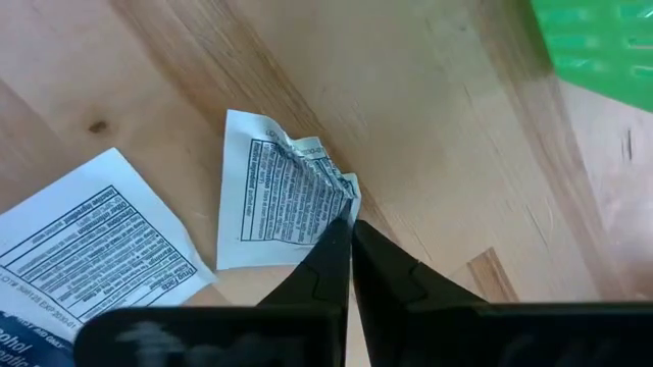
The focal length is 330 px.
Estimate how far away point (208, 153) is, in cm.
9.4
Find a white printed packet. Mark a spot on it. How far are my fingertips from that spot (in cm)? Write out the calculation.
Where the fingertips would meet: pixel (357, 236), depth ≈ 10.9 cm
White printed packet: pixel (287, 188), depth ≈ 10.3 cm
Ahead = object depth - fingertip depth = 10.3 - 10.9 = -0.6 cm
Right of the fingertips ≈ -2.2 cm
Down from the fingertips ≈ -1.6 cm
Straight-line distance = √(ahead² + right² + down²) = √((-0.6)² + (-2.2)² + (-1.6)²) = 2.8 cm
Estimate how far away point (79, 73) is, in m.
0.082
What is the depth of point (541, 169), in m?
0.118
